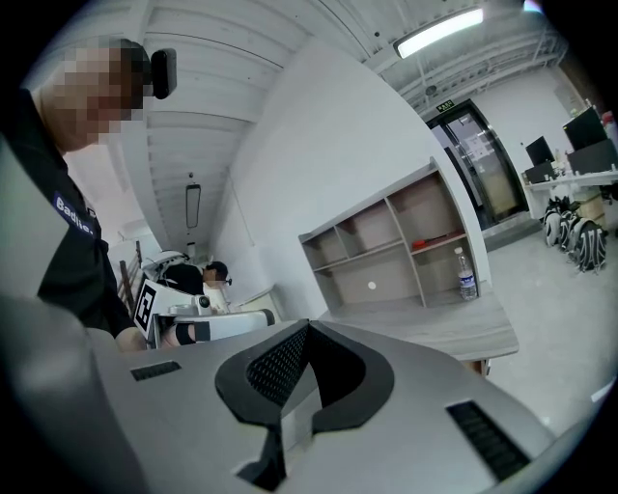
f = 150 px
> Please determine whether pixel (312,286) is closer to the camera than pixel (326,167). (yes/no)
No.
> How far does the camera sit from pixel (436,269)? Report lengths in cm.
About 57.7 cm.
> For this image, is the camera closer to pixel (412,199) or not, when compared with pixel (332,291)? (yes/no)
Yes.
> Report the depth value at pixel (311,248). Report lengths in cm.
102.3 cm from the camera.
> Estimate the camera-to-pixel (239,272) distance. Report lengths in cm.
Somewhere near 237.5 cm.
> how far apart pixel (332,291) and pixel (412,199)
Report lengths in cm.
About 77.0 cm apart.
